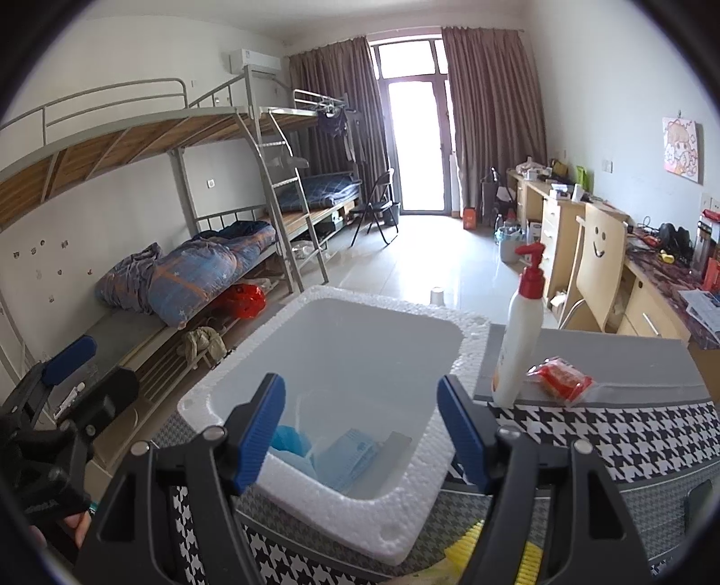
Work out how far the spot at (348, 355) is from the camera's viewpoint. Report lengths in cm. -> It's roughly 26.6 cm from the lens.
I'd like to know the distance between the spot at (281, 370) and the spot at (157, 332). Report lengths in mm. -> The distance is about 1265 mm.
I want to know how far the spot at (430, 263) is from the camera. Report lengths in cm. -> I'd estimate 240.7 cm.
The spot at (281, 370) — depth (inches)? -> 8.9 in from the camera.
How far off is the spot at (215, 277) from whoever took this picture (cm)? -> I'd say 123.0 cm.
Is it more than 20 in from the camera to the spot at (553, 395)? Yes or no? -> No.
